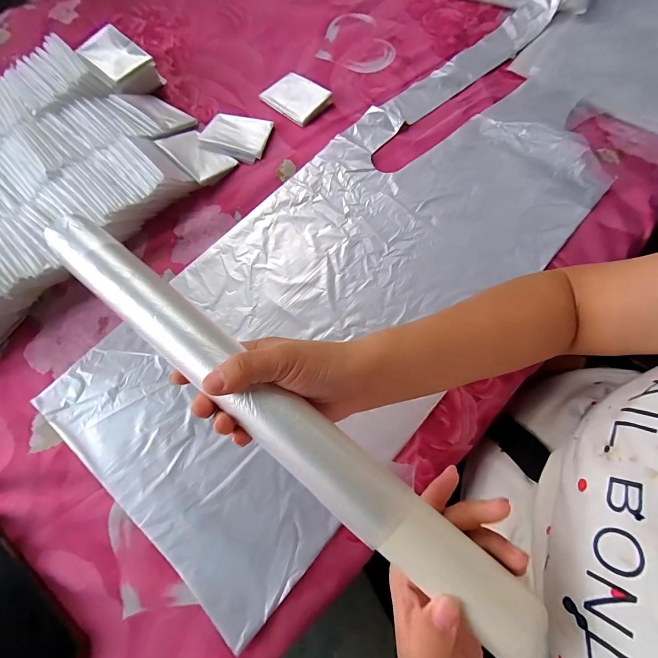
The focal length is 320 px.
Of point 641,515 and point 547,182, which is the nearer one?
point 641,515

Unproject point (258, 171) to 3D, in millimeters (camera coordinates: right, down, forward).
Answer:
(-91, -202, 419)

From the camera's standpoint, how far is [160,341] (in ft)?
0.71

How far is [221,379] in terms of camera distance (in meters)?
0.19

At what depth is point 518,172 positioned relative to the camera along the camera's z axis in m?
0.41

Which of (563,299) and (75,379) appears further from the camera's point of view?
(75,379)

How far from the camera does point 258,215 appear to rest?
1.292ft

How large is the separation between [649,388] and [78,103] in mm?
623

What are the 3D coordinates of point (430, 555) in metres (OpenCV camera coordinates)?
(0.056, 0.125, 0.176)

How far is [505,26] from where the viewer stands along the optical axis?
19.21 inches

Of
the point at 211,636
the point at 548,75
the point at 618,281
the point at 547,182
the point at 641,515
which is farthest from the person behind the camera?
the point at 548,75

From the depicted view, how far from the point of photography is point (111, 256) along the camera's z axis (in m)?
0.23

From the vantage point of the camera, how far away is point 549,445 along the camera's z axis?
301 mm

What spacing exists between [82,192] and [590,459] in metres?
0.53

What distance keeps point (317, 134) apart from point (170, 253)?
0.811 feet

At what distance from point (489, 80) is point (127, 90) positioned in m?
0.49

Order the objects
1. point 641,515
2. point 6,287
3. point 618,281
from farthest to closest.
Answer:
point 6,287
point 618,281
point 641,515

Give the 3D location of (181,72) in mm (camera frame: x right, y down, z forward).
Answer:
(-212, -367, 468)

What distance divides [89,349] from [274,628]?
0.32 metres

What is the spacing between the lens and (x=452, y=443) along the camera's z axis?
319 millimetres

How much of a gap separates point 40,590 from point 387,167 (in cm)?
56.4

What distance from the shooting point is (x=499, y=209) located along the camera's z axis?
0.40 meters

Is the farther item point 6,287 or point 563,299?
point 6,287
